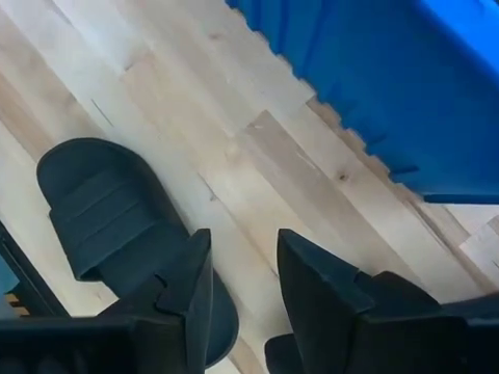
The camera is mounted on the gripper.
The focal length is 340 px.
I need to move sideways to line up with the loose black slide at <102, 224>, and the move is 10.4 centimetres left.
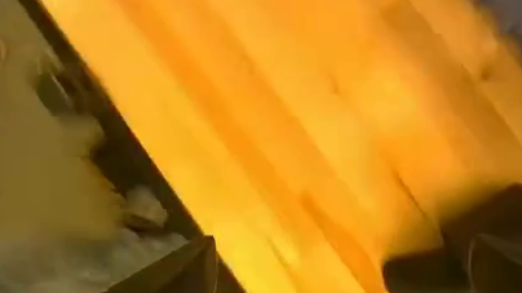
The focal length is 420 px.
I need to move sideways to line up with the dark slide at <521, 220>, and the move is 12.2 centimetres right.
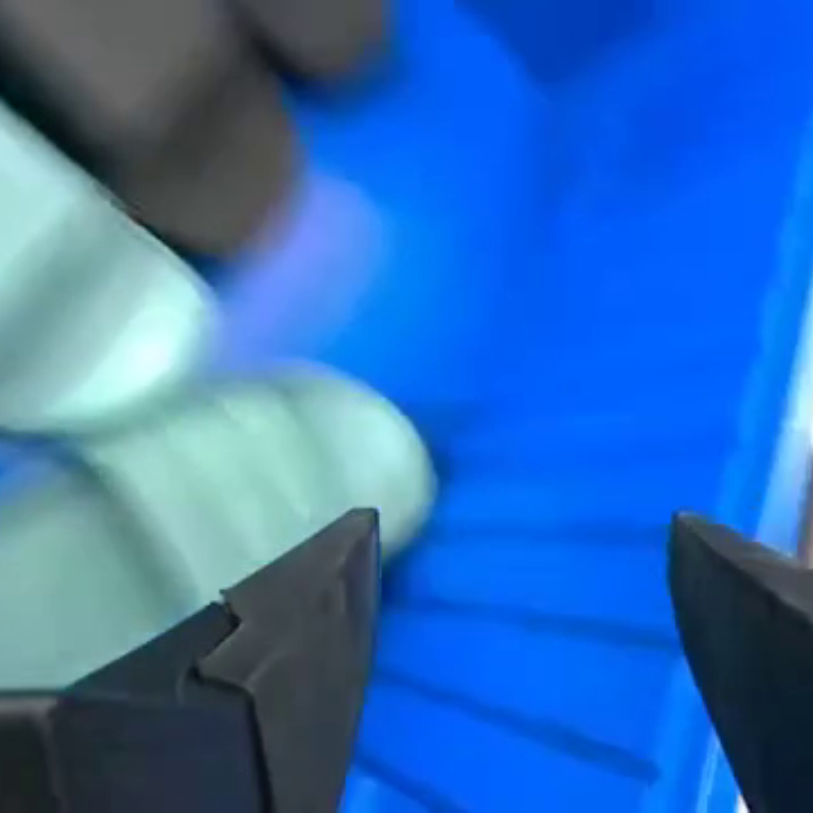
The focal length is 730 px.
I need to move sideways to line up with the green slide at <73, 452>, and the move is 15.6 centimetres left.
